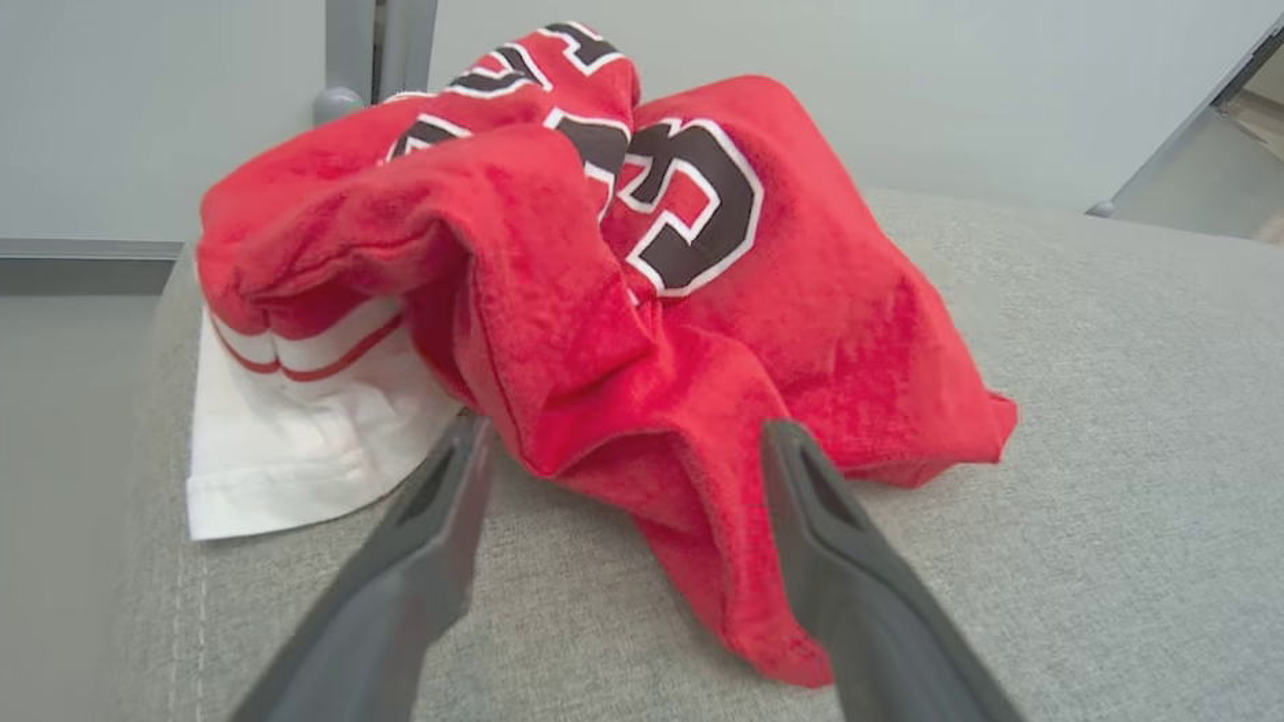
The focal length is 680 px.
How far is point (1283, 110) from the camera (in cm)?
347.3
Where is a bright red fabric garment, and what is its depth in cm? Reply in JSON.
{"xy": [661, 291], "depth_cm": 17.1}
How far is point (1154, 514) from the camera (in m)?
0.253
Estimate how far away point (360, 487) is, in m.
0.181
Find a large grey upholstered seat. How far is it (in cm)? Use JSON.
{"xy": [1198, 573], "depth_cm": 23.9}
